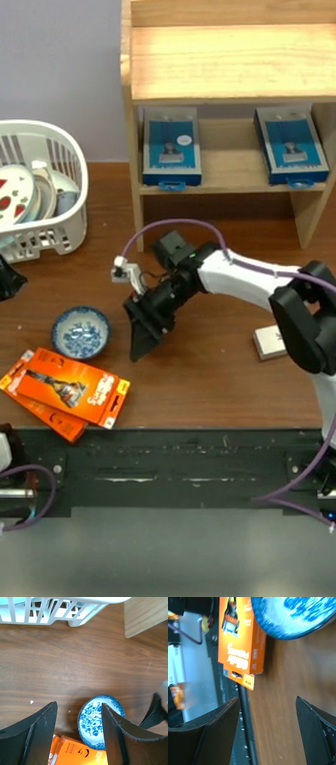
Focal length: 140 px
[request] How far is the blue patterned bowl near column 308, row 614 from the end of the gripper fingers?
[reply] about 105 mm
[request] Need depth of the orange pack near column 239, row 635 from the camera.
[reply] about 197 mm
[request] Is the target, the orange pack near column 239, row 635, left or right of where the fingers are?
[reply] left
